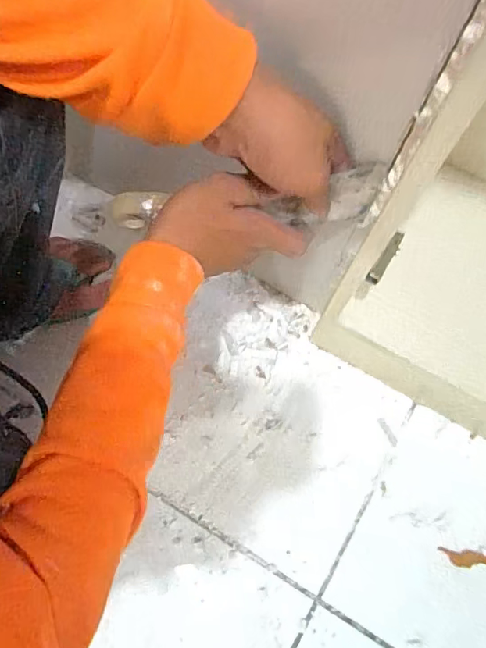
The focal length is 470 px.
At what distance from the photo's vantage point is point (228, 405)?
1.838 ft

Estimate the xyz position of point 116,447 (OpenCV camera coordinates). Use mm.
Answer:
(-76, 74, 276)

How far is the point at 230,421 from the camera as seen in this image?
555mm

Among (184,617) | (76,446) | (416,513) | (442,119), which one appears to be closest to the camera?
(442,119)

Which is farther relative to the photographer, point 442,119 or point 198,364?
point 198,364

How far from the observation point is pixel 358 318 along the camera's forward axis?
1.646 ft

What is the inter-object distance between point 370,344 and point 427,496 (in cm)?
19.2

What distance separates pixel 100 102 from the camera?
260 mm

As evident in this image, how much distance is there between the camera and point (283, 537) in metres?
0.515

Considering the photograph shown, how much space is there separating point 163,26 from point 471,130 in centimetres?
40.7

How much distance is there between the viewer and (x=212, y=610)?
48.5 centimetres

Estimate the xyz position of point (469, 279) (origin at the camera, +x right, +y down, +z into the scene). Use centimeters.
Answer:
(24.3, -4.8, 51.9)

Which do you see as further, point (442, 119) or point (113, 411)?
point (113, 411)

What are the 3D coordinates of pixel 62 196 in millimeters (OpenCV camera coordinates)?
(-248, -175, 645)

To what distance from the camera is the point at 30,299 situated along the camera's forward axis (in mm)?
500

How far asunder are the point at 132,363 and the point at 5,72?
6.75 inches

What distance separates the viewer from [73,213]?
64.2 centimetres

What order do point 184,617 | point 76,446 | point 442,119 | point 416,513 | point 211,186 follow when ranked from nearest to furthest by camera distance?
point 442,119
point 76,446
point 211,186
point 184,617
point 416,513

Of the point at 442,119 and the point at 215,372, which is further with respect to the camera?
the point at 215,372

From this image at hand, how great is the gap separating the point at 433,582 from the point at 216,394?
30.8cm

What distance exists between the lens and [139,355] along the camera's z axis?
302 millimetres

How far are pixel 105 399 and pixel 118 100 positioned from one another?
170 mm

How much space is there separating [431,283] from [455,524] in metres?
0.267
